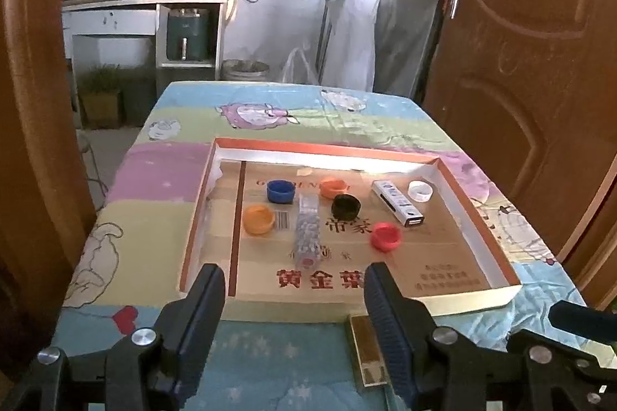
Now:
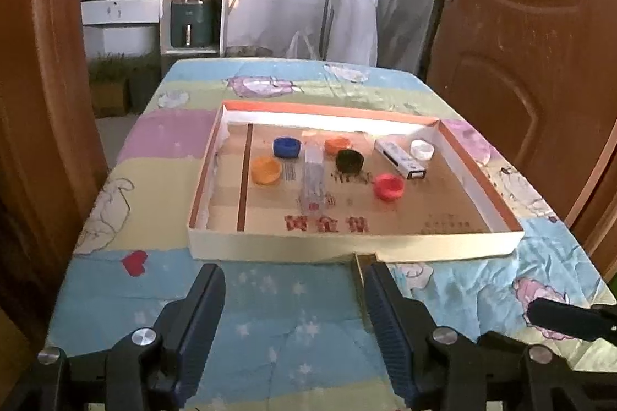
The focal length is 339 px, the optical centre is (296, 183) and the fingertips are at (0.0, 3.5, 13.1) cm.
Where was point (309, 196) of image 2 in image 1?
[303, 251]
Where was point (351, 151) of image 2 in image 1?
[348, 196]
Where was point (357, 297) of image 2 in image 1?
[349, 358]
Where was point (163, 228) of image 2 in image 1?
[153, 282]
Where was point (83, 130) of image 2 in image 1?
[66, 165]
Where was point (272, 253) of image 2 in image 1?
[264, 313]
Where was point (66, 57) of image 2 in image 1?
[44, 84]
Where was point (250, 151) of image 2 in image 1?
[243, 194]
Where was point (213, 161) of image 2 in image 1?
[204, 207]
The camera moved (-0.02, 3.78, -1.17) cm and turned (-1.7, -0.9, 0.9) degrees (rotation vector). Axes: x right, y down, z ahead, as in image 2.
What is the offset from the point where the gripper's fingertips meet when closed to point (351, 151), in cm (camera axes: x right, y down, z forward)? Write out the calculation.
In image 1: (348, 196)
Lens distortion: small
Corrected for the turn = (348, 196) rotated by (1.7, 0.9, -0.9) degrees = (354, 185)
Parallax in y = 185 - 151 = 34 px
Pixels from centre = 185 - 183 = 2 px
Depth = (focal length * move down - pixels from centre * move ahead) / parallax = (339 * 3.78 - 2 * (-1.17)) / 34 = (1281.42 - (-2.34)) / 34 = 1283.76 / 34 = 37.8 cm
Right of the camera = (x - centre x) * depth / focal length = (351 - 296) * 37.8 / 339 = 6.1 cm
Down from the camera = (y - centre y) * depth / focal length = (151 - 183) * 37.8 / 339 = -3.6 cm
From the fingertips = (right, down, depth) - fingertips = (6.1, -3.6, 37.8) - (0.0, 3.5, 13.1) = (6.1, -7.1, 24.7) cm
Between the fingers? no
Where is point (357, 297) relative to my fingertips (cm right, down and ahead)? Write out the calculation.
In image 1: (349, 358)
Lens distortion: too large to triangulate
Estimated depth ≈ 23.9 cm
Right of the camera ≈ 4.5 cm
Down from the camera ≈ 8.5 cm
From the fingertips = (right, down, depth) - fingertips = (4.5, 8.5, 23.9) - (0.0, 3.5, 13.1) = (4.5, 5.0, 10.8) cm
Between the fingers? no
